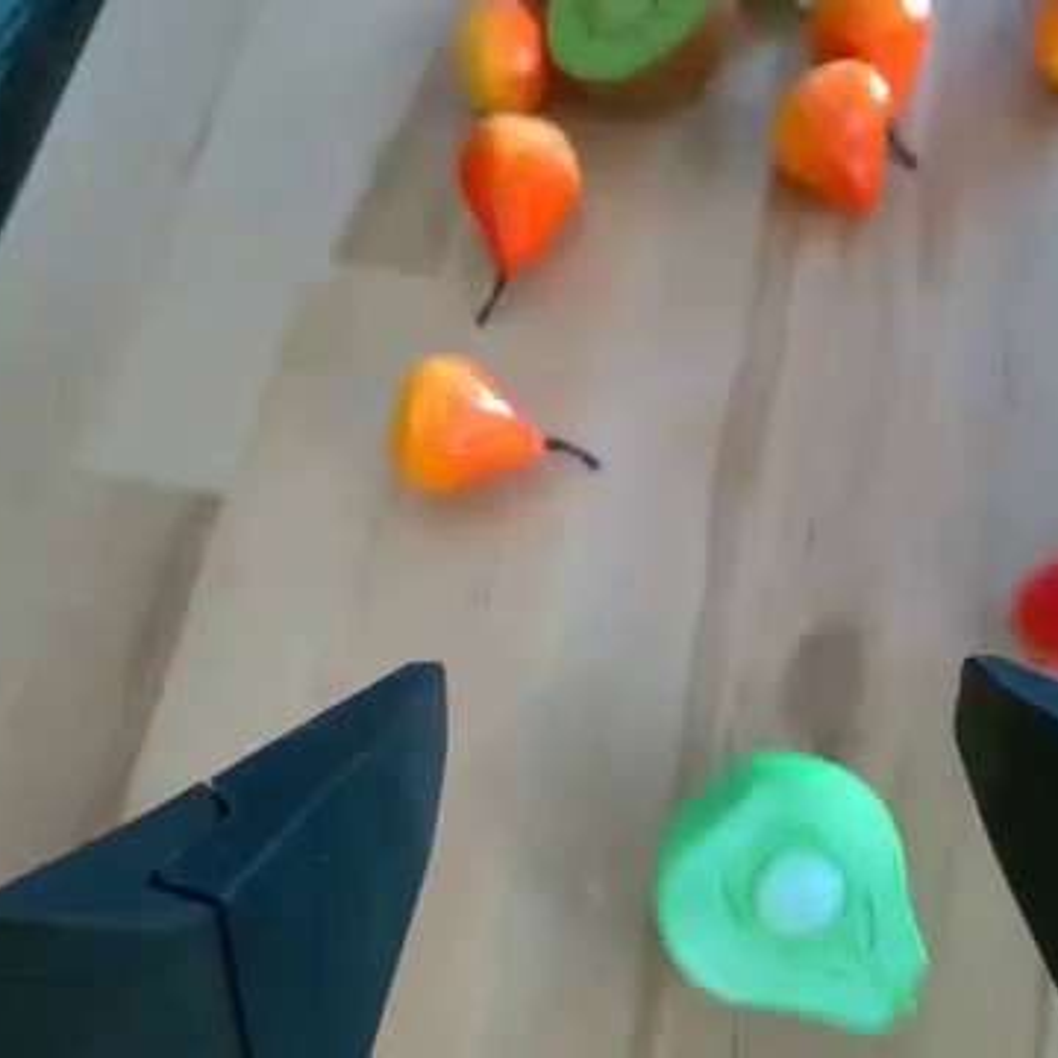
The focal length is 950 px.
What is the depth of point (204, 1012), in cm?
5.5
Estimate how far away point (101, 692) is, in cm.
22.7
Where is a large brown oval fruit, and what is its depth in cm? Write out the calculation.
Pixel: (633, 48)
Endpoints: (551, 54), (721, 54)
Apparent span = 721 − 551 = 170 px
True span ≈ 4.4 cm
Depth = focal length × true span ÷ apparent span = 950 × 4.4 ÷ 170 = 24.6 cm
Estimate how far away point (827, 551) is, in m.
0.23
